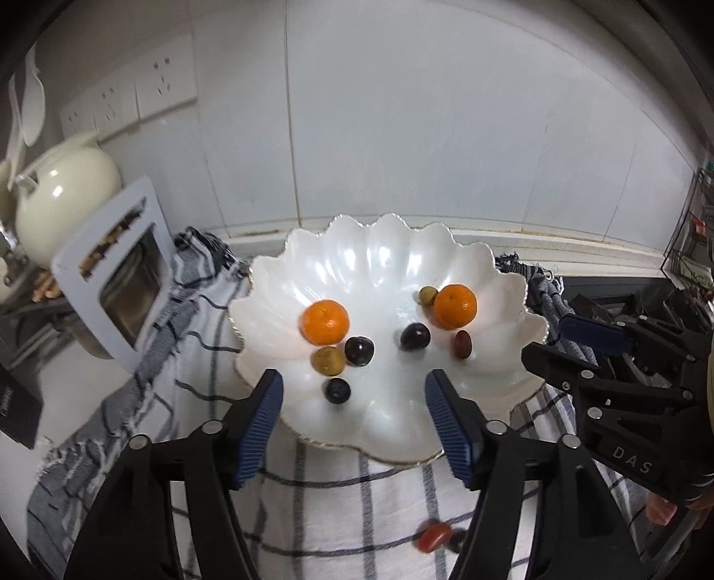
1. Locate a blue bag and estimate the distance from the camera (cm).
Blue bag not found.
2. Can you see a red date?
Yes.
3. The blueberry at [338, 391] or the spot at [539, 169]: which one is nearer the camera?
blueberry at [338, 391]
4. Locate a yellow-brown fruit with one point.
[328, 360]
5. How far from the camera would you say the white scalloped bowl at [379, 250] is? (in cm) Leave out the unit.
33.3
